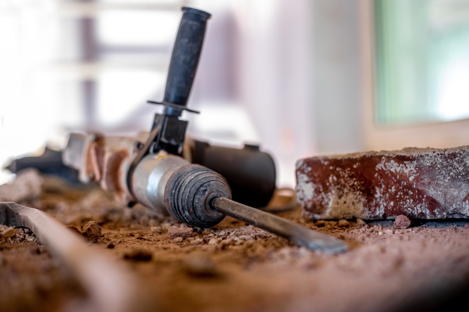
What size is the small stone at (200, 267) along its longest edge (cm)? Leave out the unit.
2.9

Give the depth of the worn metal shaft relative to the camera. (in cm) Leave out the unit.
45.4

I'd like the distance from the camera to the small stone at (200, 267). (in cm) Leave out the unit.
38.4

